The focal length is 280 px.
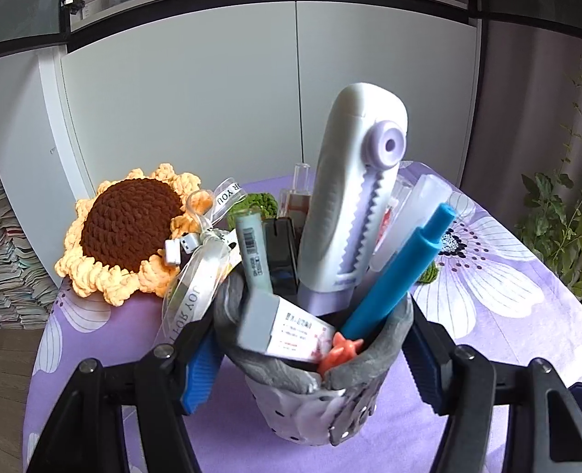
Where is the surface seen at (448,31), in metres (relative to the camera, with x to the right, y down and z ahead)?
(0.385, -0.516, 0.488)

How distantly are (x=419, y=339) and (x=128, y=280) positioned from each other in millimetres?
242

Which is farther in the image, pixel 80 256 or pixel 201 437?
pixel 80 256

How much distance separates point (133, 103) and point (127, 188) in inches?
13.03

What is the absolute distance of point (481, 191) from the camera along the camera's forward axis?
762 mm

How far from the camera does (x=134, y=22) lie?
1.227 feet

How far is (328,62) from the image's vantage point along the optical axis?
509 mm

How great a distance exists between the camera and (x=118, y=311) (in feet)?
0.79

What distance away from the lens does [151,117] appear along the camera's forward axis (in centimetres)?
49.4

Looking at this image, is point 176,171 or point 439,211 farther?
point 176,171

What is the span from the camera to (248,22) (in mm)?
426

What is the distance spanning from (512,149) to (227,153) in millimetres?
766

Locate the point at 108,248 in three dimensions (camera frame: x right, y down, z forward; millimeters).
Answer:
(-180, 14, 236)

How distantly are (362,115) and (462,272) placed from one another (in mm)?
250

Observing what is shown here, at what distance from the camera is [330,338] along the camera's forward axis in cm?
8.7

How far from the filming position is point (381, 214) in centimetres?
7.8

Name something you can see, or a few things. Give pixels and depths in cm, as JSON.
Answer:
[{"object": "white-and-purple cutter", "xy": [354, 199], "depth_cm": 7.5}, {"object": "grey marker", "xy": [252, 249], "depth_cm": 9.4}, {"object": "boxed eraser", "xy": [280, 327], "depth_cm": 7.2}, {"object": "blue pen", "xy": [400, 277], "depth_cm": 7.6}, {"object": "grey felt pen holder", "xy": [317, 406], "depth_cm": 7.7}, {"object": "crocheted sunflower", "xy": [128, 231], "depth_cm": 24.1}]

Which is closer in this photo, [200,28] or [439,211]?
[439,211]
